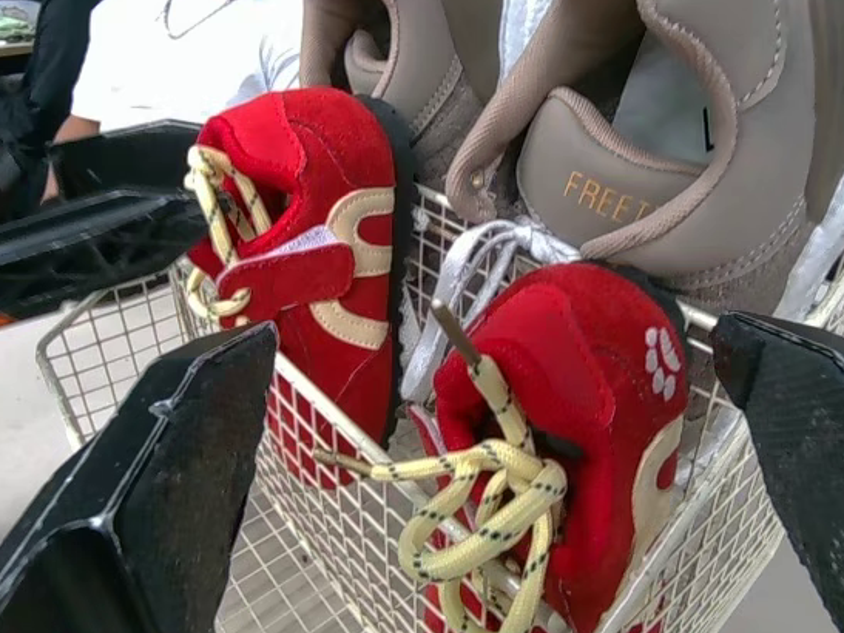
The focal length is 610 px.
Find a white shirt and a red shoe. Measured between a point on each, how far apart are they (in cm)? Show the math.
White shirt: at (144, 76), depth ≈ 93.1 cm
Red shoe: at (321, 277), depth ≈ 19.1 cm
Difference in the image plane ≈ 52.6 cm
Depth difference = 93.1 - 19.1 = 74.0 cm
Distance = √(difference in the image plane² + depth difference²) = √(52.6² + 74.0²) = 90.8 cm
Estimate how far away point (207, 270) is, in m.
0.197
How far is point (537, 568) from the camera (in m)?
0.122
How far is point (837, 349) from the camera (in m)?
0.076
